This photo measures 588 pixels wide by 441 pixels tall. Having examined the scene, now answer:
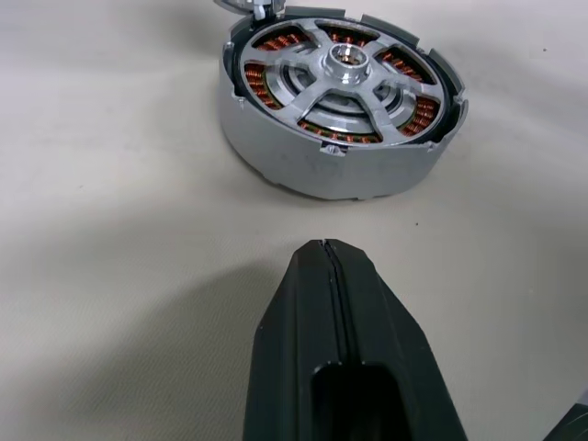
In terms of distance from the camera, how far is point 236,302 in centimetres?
10.5

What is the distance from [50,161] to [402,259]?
12.6cm

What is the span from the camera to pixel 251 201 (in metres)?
0.128

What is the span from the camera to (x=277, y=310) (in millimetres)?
75

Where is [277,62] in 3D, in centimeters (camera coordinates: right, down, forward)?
(-0.6, -6.2, 14.1)

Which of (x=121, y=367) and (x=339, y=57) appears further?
(x=339, y=57)

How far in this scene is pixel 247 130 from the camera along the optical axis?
0.396ft

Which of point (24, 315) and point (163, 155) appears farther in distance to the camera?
point (163, 155)

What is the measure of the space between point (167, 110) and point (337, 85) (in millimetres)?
70

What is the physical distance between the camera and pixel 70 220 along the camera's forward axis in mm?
112

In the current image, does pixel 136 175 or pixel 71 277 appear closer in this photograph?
pixel 71 277

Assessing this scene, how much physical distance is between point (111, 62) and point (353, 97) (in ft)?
0.358

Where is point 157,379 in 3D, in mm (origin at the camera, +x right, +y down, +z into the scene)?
(-34, 40, 91)

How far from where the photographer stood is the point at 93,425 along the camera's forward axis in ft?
0.275

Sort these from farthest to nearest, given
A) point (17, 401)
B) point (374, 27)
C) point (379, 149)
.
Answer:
point (374, 27) → point (379, 149) → point (17, 401)

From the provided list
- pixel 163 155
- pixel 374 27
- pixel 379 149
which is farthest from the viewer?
pixel 374 27

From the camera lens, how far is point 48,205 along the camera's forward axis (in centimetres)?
11.5

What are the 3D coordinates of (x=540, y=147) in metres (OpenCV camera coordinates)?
(0.118, -0.036, 0.172)

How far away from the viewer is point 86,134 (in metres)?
0.134

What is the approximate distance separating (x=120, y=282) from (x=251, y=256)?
0.038 metres

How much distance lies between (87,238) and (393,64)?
0.136 metres

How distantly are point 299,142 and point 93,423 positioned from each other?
8.9 centimetres

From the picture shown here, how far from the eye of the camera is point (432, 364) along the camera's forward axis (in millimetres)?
60
